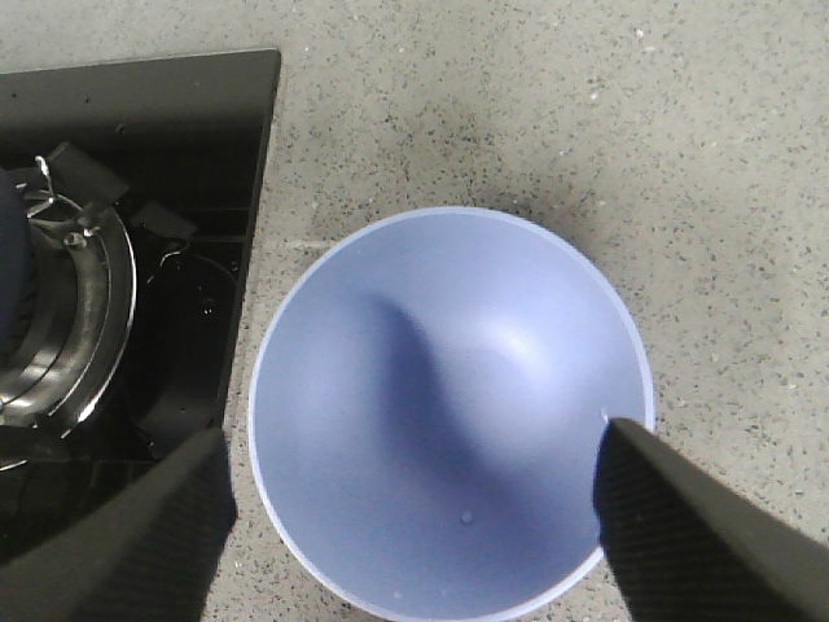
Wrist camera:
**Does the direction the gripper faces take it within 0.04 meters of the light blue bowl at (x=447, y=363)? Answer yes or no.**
No

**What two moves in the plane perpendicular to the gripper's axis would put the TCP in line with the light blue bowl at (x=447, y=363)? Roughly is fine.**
You'd move 2 centimeters to the right and 7 centimeters down.

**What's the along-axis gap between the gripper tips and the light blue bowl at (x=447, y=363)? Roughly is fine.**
Estimated 17 centimeters.

